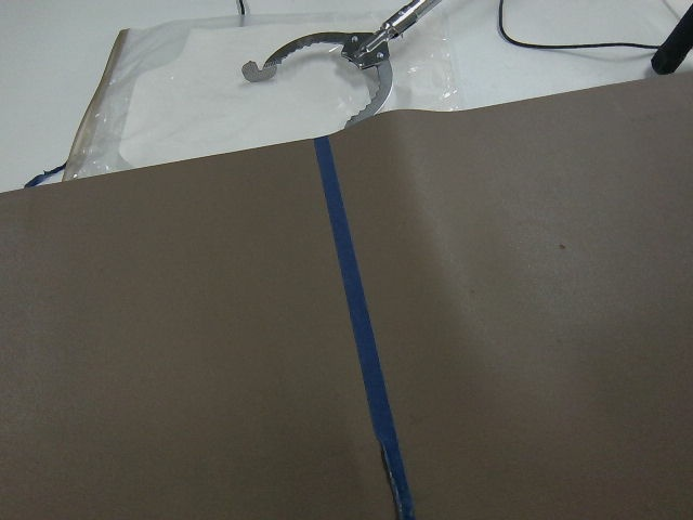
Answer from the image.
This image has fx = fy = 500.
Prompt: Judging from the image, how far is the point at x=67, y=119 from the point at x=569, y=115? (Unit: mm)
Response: 471 mm

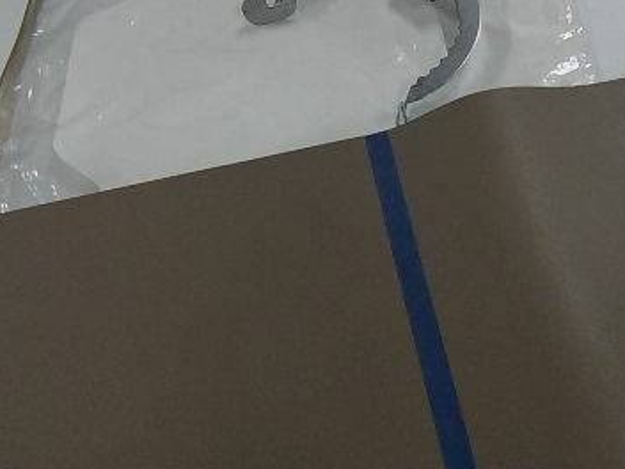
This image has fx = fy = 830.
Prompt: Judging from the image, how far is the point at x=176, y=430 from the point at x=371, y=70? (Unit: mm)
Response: 282 mm

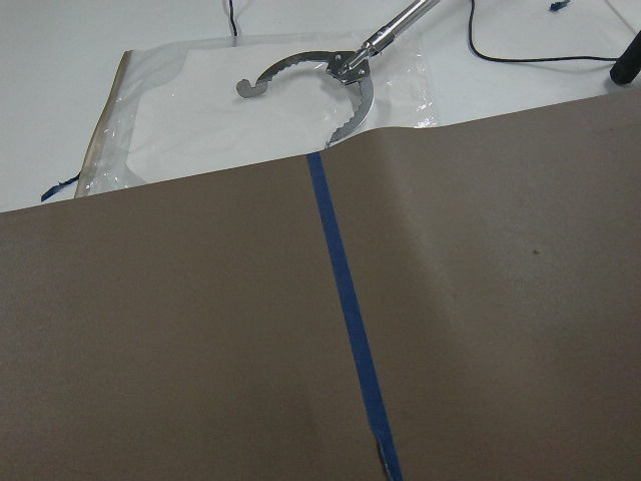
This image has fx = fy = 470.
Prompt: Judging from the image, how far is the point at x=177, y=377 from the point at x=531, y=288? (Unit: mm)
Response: 216 mm

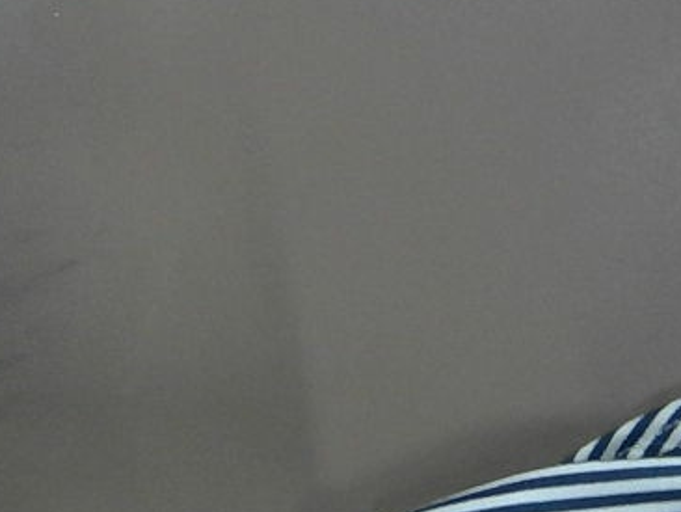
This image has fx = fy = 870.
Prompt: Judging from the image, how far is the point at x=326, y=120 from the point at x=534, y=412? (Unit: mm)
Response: 111 mm

